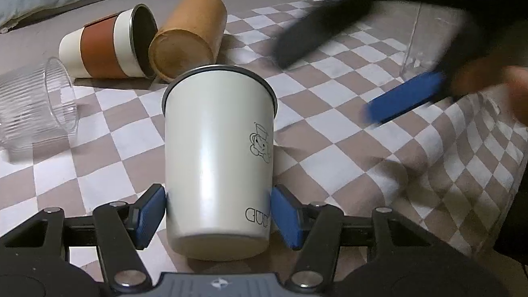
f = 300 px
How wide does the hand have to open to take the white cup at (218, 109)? 5.8 cm
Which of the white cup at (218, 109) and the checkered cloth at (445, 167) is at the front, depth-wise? The white cup
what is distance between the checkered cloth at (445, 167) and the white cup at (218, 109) 24.3 cm
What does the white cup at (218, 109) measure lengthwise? 11.0 cm
